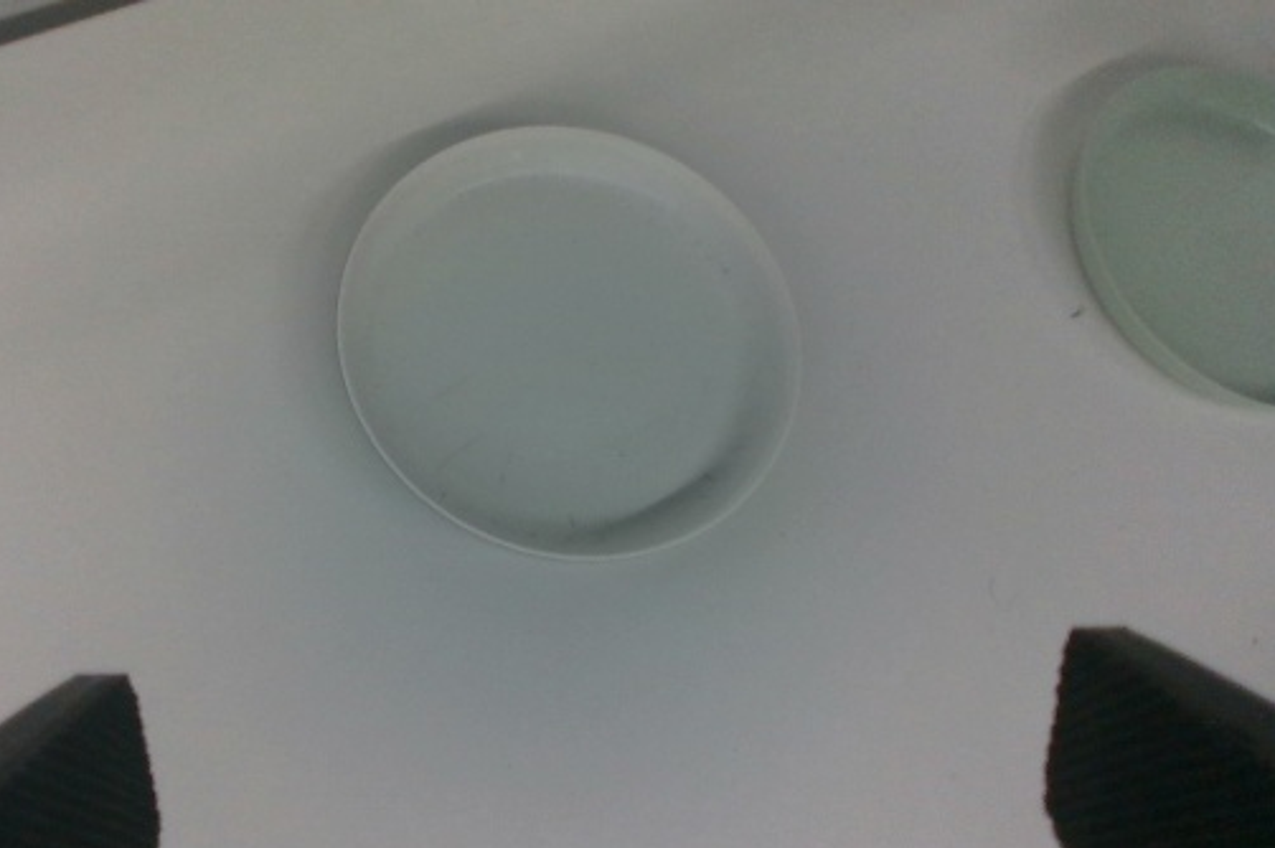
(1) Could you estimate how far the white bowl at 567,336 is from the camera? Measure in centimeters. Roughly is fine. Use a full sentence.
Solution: The white bowl at 567,336 appears at a camera distance of 48 cm.
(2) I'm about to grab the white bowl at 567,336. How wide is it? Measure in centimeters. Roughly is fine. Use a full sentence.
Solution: In reality, the white bowl at 567,336 is 19 cm wide.
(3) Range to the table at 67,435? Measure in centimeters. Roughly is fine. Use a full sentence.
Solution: In this image, the depth of the table at 67,435 is roughly 42 cm.
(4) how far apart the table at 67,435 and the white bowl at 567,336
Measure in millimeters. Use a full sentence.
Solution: In the real scene, the table at 67,435 and the white bowl at 567,336 are separated by 197 mm, point to point.
